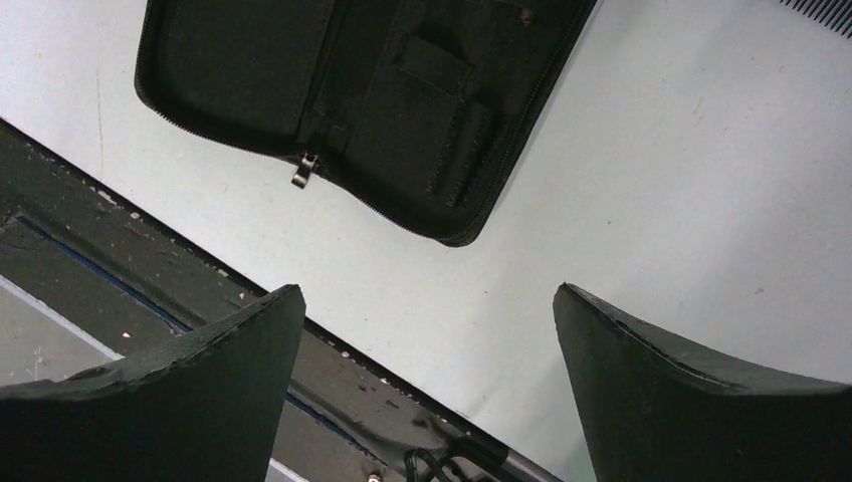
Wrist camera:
fingertips to the black case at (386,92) along approach axis = 133 mm
the black case side-to-side offset from the jaws = left: 23 mm
